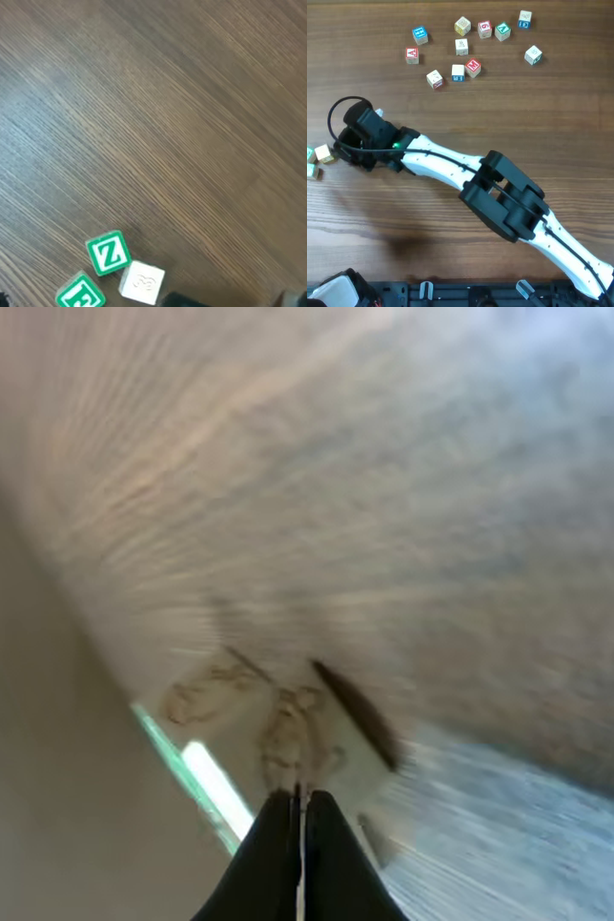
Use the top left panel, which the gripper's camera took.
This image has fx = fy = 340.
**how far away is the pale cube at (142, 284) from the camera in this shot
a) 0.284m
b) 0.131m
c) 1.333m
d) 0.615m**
a)

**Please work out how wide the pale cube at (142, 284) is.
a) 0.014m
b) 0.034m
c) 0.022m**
b)

